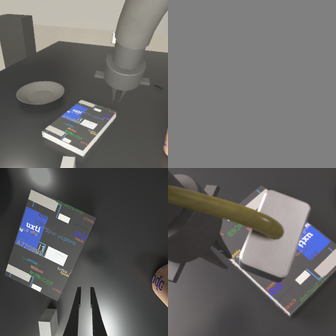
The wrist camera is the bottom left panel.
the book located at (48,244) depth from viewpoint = 7.9 inches.
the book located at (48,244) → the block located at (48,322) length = 5.8 inches.
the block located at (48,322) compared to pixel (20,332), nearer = The block located at (48,322).
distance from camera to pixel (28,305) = 10.1 inches.
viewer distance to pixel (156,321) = 8.9 inches.
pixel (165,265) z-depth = 7.8 inches.
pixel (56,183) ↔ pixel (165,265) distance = 9.4 inches.
